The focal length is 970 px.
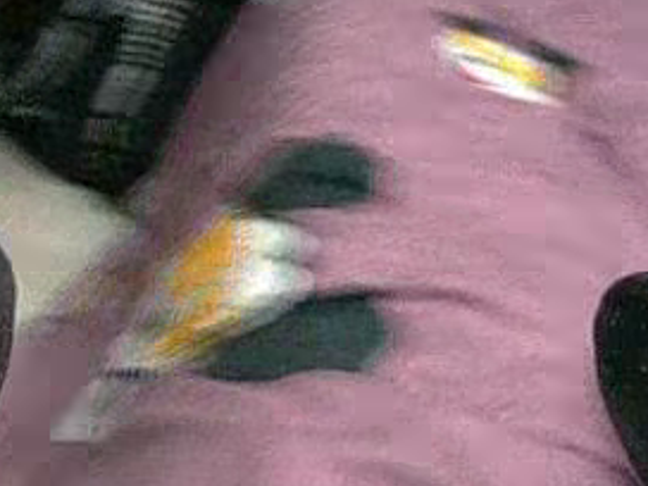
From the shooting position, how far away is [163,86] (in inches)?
44.16

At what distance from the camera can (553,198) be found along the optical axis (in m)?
0.631

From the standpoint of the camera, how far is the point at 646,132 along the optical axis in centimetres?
77.8

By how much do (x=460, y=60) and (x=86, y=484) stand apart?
0.510m

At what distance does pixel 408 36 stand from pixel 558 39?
0.541ft

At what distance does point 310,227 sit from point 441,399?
14.7 centimetres

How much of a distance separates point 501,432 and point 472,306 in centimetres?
9.0

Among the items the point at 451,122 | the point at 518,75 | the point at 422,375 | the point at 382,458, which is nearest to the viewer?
the point at 382,458

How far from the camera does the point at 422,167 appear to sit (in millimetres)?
609

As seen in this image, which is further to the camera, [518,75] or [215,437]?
[518,75]

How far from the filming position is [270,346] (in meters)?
0.443

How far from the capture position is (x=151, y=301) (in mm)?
602

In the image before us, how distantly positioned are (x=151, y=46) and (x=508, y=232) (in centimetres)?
65.2

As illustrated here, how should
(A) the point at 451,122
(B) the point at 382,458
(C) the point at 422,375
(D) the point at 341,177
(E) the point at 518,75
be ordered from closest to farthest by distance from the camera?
(B) the point at 382,458
(C) the point at 422,375
(D) the point at 341,177
(A) the point at 451,122
(E) the point at 518,75

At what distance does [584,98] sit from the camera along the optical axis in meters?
0.793

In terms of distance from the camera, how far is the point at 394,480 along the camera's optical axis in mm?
362

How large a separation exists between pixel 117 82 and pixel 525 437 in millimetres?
811

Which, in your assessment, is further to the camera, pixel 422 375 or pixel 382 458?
pixel 422 375

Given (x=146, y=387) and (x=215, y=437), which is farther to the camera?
(x=146, y=387)

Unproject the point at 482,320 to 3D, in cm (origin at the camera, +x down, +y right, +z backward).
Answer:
(3.8, 7.7, -48.7)

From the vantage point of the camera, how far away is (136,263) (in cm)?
78.2

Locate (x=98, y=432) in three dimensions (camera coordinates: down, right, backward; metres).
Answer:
(0.090, -0.108, -0.454)

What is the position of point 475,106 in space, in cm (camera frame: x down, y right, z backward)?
(-10.1, 10.9, -72.0)
